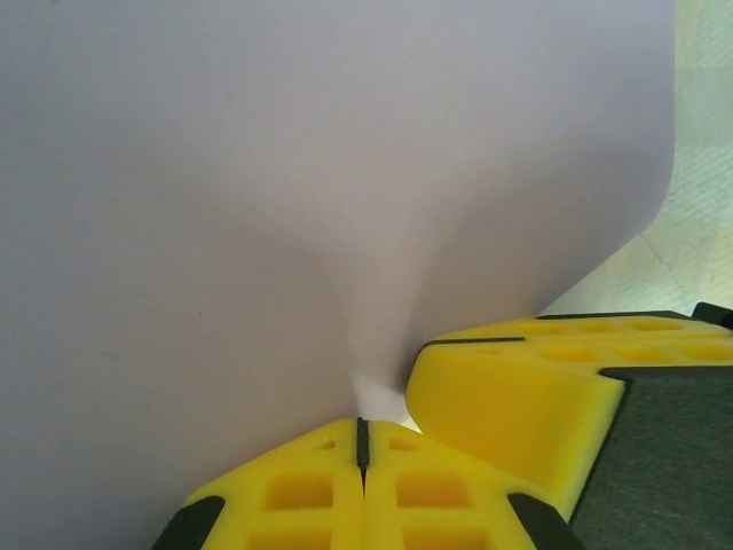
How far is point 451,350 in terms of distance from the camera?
0.09 meters

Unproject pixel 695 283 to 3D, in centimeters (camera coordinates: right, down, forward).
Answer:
(18.2, 0.4, 24.1)

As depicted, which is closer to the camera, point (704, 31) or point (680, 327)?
point (680, 327)

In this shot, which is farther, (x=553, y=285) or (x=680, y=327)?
(x=553, y=285)

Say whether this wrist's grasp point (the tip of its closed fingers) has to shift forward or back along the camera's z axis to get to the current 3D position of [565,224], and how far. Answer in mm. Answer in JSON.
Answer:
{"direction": "forward", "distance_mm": 38}

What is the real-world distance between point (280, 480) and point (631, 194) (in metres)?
0.15

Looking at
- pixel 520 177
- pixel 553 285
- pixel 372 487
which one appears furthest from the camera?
pixel 553 285

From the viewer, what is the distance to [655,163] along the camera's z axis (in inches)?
6.37

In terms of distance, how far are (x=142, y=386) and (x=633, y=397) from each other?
73 mm

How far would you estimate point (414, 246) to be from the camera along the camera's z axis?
9.3 cm

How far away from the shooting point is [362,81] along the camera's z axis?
0.243ft

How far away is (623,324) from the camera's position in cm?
10.3

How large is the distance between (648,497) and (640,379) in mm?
18

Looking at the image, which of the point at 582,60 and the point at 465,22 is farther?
the point at 582,60

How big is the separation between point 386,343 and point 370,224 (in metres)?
0.03

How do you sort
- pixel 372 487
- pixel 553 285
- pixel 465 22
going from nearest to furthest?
1. pixel 372 487
2. pixel 465 22
3. pixel 553 285

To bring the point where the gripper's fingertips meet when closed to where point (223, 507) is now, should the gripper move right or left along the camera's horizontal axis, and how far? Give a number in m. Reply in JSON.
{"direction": "left", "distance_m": 0.019}

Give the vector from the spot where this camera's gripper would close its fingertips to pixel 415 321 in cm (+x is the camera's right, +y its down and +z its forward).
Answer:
(1.1, -2.5, 0.6)

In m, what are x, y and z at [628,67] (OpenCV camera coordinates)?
(0.078, -0.061, 0.130)

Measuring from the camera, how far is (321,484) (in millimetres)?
70

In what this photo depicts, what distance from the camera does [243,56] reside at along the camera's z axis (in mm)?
61

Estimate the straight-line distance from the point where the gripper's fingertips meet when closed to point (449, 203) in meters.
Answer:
0.05

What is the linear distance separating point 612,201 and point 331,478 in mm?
129

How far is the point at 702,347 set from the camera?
84mm

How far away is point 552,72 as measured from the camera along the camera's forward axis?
4.21 inches

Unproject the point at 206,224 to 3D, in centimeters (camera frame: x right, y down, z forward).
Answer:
(-2.2, -0.7, 6.4)
